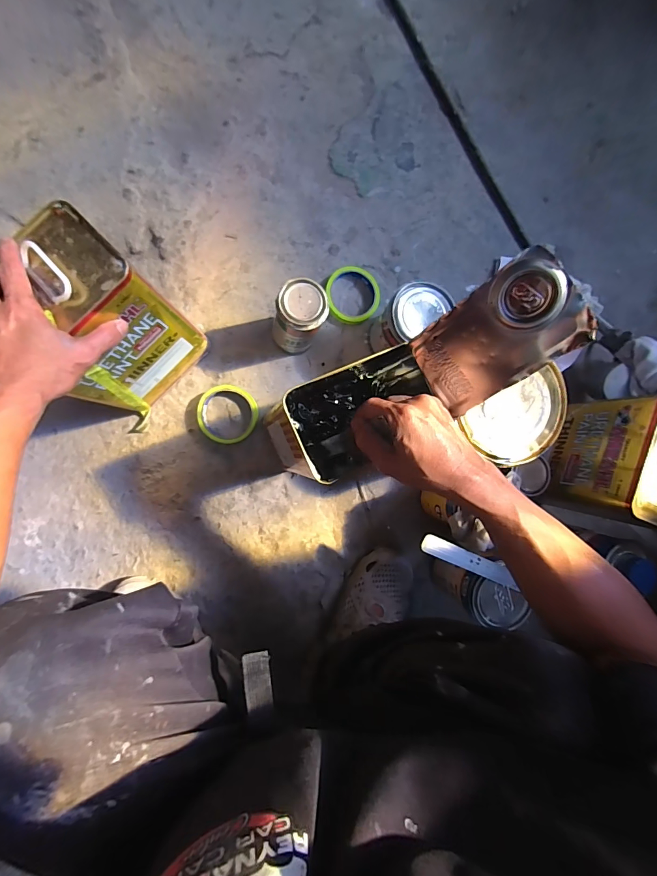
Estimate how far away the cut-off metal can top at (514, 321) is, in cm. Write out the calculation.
Endpoints: (422, 373), (578, 285)
Real size ~ 17.7 cm
Size in the image = sqrt((578 - 422)**2 + (373 - 285)**2) = 179 px
Focal length ~ 360 px
Depth = focal length * real size / size in the image = 360 * 17.7 / 179 = 35.6 cm
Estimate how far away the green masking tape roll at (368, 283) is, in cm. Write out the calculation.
Endpoints: (352, 266), (352, 325)
Real size ~ 10.5 cm
Size in the image = 325 - 266 = 59 px
Depth = focal length * real size / size in the image = 360 * 10.5 / 59 = 64.1 cm
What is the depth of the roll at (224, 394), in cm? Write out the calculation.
Endpoints: (195, 414), (259, 414)
Real size ~ 10.3 cm
Size in the image = 259 - 195 = 64 px
Depth = focal length * real size / size in the image = 360 * 10.3 / 64 = 57.9 cm
